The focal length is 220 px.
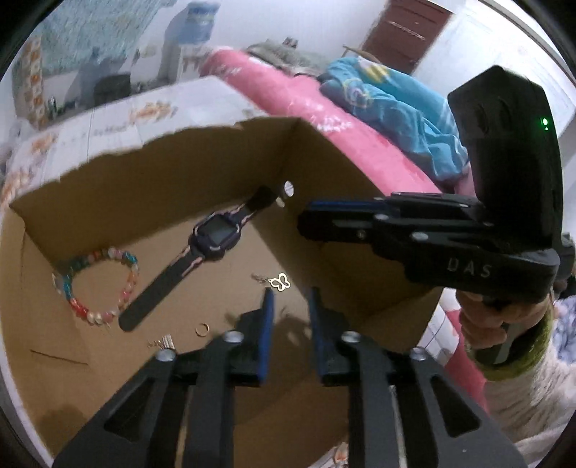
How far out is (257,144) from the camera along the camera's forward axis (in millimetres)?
208

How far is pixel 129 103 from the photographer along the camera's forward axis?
1.044 ft

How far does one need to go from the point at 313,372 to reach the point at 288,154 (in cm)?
23.4

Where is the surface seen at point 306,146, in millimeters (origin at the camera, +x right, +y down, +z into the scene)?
(19, -102, 219)

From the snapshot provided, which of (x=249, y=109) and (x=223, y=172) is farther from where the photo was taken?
(x=249, y=109)

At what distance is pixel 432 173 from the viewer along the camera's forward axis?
0.483m

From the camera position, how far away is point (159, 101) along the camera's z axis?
0.345 m

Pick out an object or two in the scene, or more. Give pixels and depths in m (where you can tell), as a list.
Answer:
- small gold ring (202, 329)
- butterfly charm (280, 282): 0.226 m
- bead bracelet (97, 284)
- box (215, 151): 0.182 m
- watch (215, 236): 0.214 m

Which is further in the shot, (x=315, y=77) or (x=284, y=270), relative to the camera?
(x=315, y=77)

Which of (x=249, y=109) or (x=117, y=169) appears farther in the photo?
(x=249, y=109)

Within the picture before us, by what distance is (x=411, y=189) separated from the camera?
0.390 metres

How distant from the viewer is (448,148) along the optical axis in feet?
1.494

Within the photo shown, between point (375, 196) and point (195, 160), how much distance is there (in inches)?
6.42

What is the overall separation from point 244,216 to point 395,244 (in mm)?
191

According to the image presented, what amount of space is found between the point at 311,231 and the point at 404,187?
34.3 centimetres

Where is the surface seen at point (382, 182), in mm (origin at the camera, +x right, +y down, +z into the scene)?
(162, -104, 349)

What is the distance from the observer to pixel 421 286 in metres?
0.175

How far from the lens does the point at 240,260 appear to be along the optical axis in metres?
0.224
